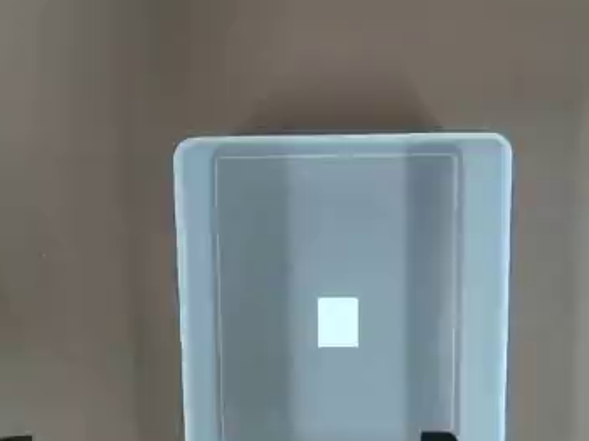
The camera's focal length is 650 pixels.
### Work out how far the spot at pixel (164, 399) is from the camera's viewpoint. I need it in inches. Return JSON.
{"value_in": 23.3}

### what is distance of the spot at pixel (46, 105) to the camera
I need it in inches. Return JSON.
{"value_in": 22.2}

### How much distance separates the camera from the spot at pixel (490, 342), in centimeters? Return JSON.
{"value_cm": 50.8}

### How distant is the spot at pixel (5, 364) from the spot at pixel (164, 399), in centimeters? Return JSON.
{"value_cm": 15.1}

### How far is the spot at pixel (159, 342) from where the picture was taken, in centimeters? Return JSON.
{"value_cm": 58.7}

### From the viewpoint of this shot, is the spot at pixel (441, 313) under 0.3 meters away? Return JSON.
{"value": false}

